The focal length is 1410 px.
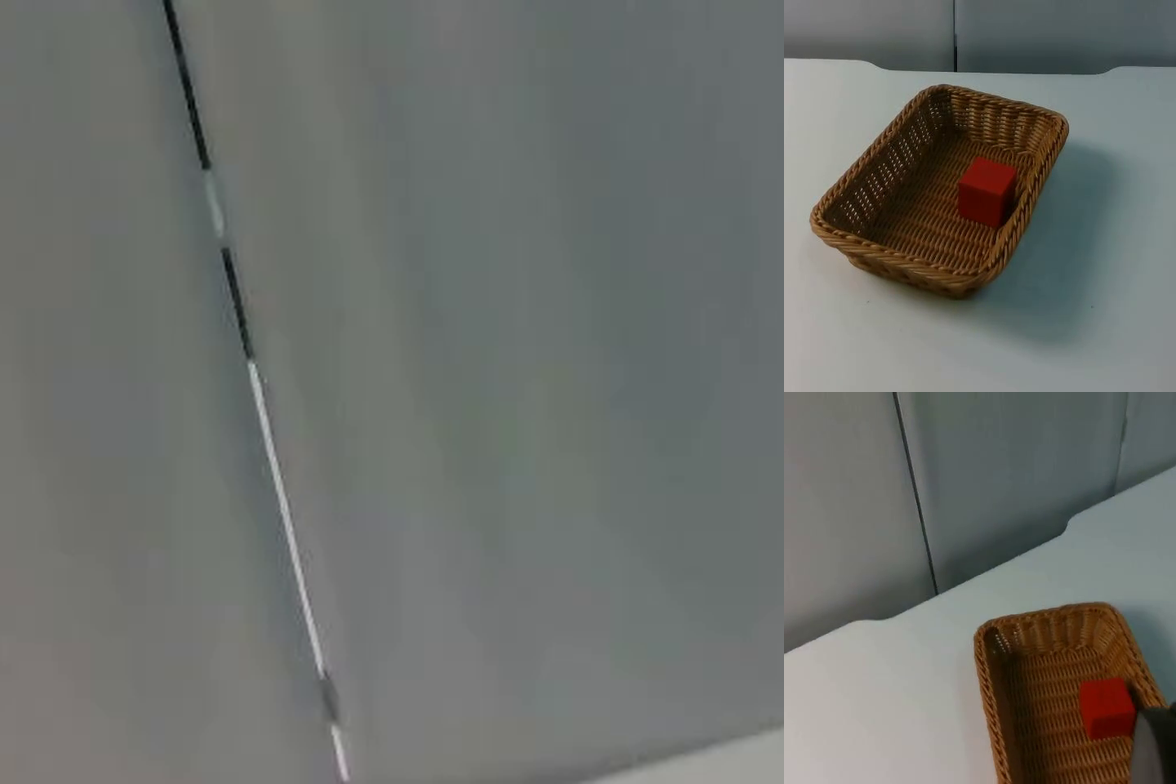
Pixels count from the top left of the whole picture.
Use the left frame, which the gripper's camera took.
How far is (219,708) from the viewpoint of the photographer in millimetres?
839

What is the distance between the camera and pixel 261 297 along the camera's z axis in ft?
2.364

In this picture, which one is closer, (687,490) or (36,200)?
(36,200)

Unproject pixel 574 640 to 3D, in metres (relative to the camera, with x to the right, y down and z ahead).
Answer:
(0.113, 0.155, 0.865)

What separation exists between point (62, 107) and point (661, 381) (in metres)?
0.348

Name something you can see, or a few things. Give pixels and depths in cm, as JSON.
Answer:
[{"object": "partition wall", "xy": [611, 365], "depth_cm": 77.8}]

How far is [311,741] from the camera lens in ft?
2.832

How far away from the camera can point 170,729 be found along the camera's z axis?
2.752 feet

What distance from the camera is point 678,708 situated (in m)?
0.907

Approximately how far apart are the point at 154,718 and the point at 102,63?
0.383m

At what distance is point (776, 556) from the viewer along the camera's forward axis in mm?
861

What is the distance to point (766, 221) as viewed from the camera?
0.753 m

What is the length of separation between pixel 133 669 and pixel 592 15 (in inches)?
17.19

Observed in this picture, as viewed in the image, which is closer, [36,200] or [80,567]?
[36,200]

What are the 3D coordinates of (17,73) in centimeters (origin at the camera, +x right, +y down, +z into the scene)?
(-16.7, -14.2, 65.3)

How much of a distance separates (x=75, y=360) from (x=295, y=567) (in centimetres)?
17.5

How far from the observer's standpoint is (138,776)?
850mm

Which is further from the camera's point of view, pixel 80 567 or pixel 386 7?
pixel 80 567
